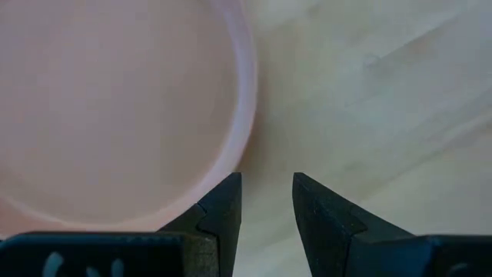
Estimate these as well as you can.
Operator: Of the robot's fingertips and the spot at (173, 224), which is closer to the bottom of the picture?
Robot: the spot at (173, 224)
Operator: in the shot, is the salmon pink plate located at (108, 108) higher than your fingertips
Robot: yes
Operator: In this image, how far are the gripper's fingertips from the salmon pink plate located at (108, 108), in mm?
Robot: 105
